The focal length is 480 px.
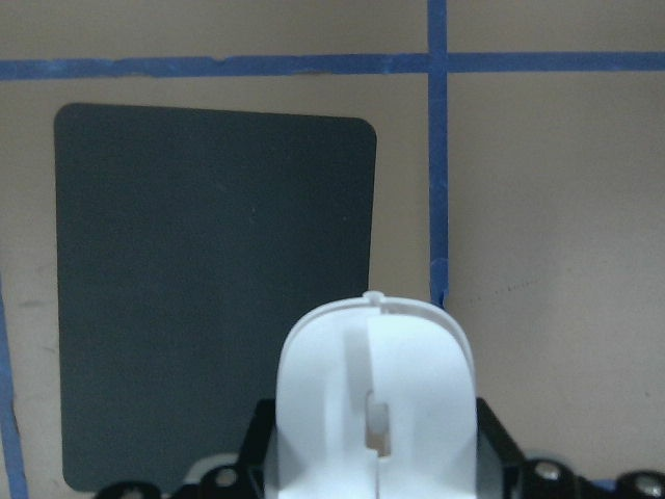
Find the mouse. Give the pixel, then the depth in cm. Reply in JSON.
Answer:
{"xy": [374, 395], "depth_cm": 13.5}

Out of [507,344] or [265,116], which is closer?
[265,116]

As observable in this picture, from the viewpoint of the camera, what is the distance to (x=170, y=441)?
265 mm

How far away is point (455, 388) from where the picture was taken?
134 millimetres

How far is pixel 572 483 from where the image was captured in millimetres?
104

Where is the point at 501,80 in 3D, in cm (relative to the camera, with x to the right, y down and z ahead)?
(8.7, -8.8, 25.1)

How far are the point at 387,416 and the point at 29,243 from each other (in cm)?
21.4

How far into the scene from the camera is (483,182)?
0.257 metres

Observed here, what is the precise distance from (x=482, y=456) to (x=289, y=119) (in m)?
0.181

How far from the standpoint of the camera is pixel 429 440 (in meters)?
0.135

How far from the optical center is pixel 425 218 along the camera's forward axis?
258 millimetres

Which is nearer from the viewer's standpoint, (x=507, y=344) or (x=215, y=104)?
(x=215, y=104)

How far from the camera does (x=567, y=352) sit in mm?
271

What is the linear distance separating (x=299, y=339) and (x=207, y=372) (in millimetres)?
144

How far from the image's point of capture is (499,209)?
25.9cm

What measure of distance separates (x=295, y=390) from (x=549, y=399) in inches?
7.73

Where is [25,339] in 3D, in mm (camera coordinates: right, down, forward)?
(-165, 48, 256)
